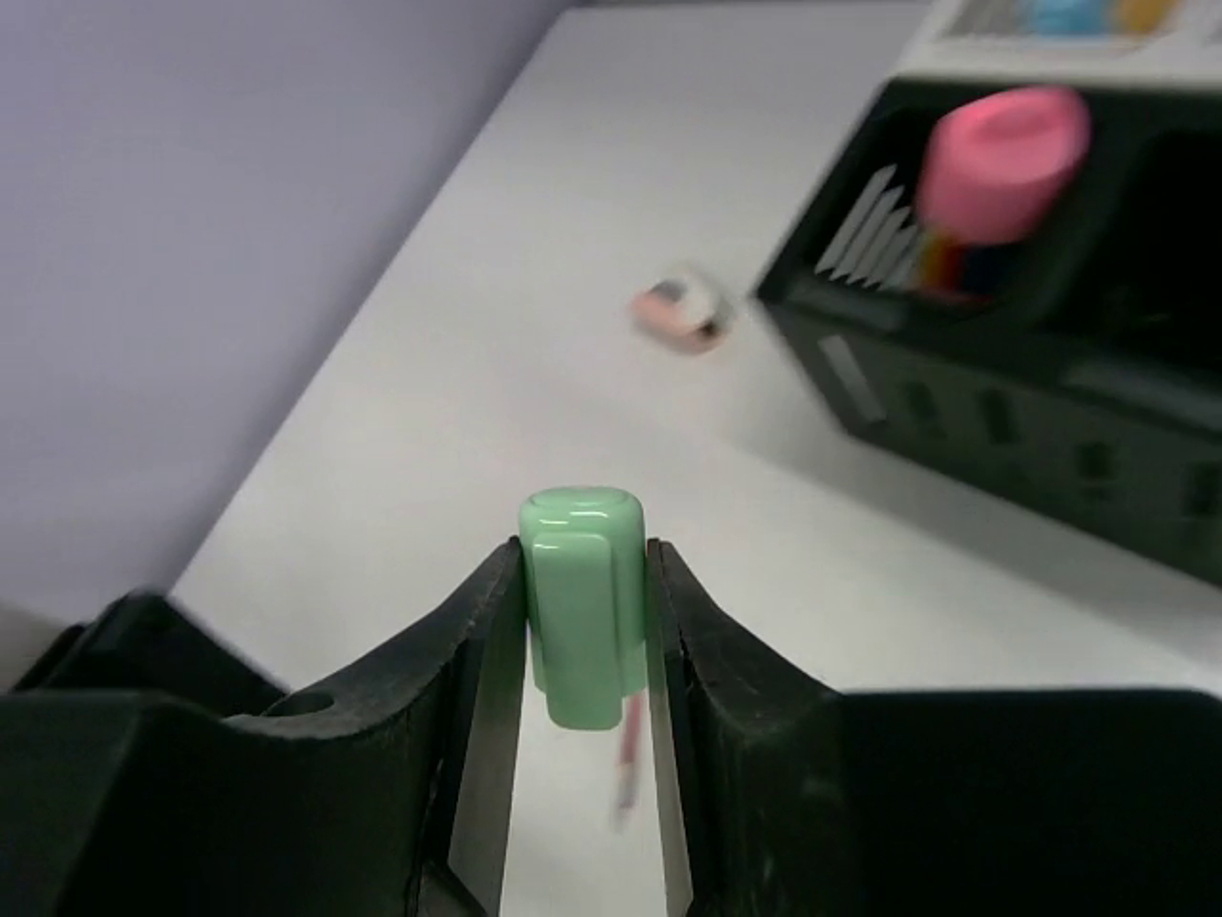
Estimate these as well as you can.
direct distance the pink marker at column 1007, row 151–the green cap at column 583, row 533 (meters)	0.195
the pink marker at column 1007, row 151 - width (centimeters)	4.4
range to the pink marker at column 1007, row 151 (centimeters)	23.3
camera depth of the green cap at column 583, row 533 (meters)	0.135
